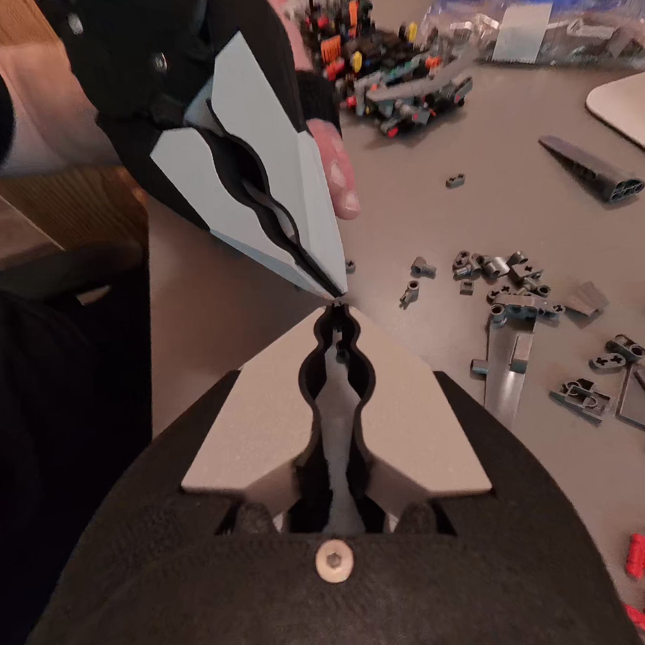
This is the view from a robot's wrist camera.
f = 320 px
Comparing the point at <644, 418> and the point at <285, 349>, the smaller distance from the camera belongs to the point at <285, 349>.
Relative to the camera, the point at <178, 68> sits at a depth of 13.8 cm.
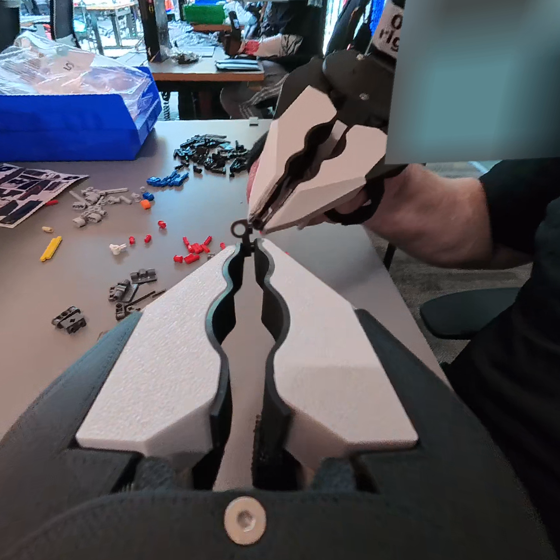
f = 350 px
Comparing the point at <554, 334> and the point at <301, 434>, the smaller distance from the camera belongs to the point at <301, 434>.
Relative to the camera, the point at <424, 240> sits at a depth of 36.8 cm.
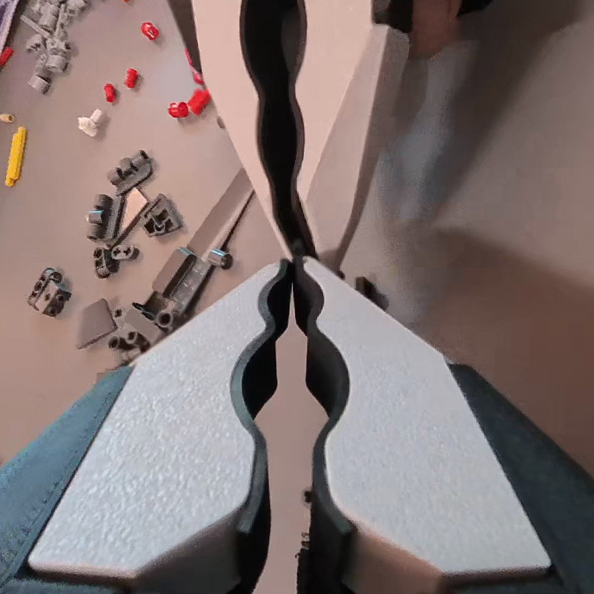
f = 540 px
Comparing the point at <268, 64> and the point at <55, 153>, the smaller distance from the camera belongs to the point at <268, 64>.
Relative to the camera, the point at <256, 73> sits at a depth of 14.8 cm.
